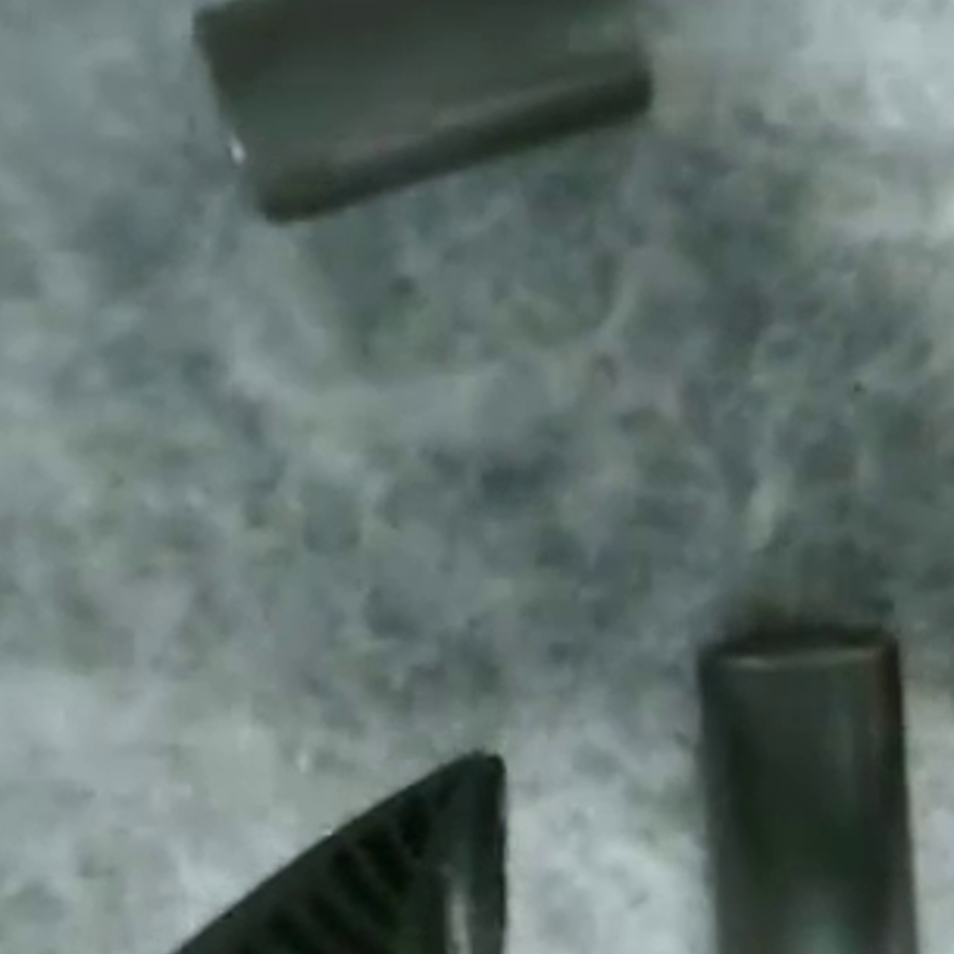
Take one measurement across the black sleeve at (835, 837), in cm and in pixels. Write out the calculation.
Physical size ≈ 1.7 cm
Edge pixels: (707, 846), (913, 832)
Size in the image = √((913 − 707)² + (846 − 832)²) = 206 px
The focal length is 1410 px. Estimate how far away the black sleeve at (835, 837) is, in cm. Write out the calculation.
Distance = focal length × physical size ÷ size in the image = 1410 × 1.7 ÷ 206 = 11.6 cm
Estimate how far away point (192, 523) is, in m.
0.13
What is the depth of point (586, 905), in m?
0.13
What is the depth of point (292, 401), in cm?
12.6
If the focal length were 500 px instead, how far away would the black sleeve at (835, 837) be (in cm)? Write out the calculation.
Distance = focal length × physical size ÷ size in the image = 500 × 1.7 ÷ 206 = 4.1 cm
